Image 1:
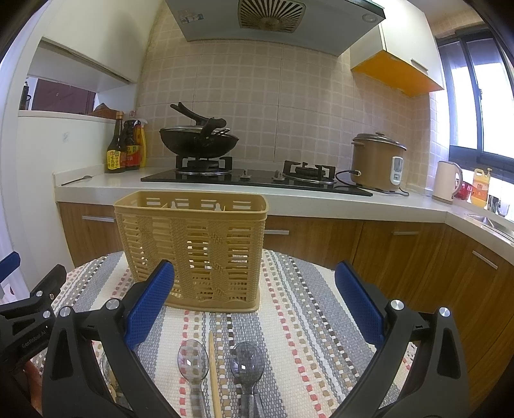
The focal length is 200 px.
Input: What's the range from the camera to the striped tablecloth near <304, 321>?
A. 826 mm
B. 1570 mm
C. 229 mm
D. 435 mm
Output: C
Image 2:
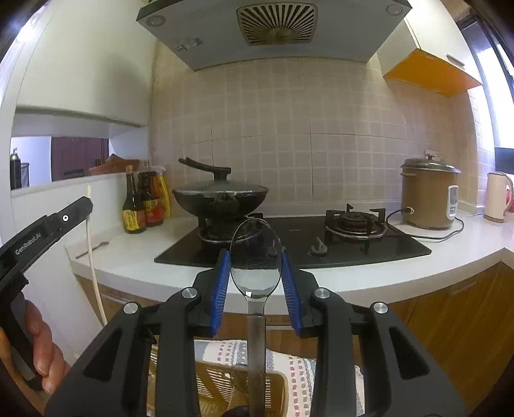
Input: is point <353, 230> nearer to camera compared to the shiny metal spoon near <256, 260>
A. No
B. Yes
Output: A
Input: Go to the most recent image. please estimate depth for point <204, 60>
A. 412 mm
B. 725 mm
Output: B
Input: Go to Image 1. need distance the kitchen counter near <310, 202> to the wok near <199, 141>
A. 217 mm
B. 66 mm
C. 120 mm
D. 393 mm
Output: D
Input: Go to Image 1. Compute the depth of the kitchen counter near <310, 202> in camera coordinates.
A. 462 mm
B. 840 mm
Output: A
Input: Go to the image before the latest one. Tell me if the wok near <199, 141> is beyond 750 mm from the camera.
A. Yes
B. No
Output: B
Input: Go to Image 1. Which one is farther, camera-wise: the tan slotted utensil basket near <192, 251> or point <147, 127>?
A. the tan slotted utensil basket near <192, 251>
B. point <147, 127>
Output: B
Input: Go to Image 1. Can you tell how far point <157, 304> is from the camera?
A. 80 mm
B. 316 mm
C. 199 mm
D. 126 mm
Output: A
